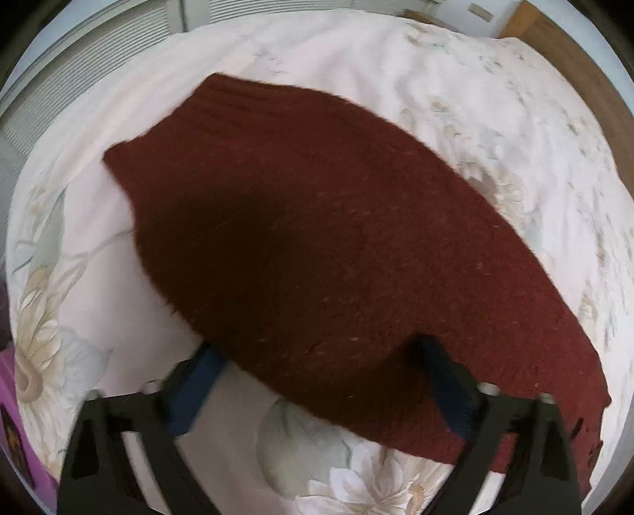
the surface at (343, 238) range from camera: 0.129 metres.
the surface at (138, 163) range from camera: 0.142 metres.
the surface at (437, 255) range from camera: 0.132 metres.
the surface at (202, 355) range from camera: 0.103 metres.
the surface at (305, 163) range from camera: 0.142 metres.
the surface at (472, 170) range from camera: 0.183 metres.
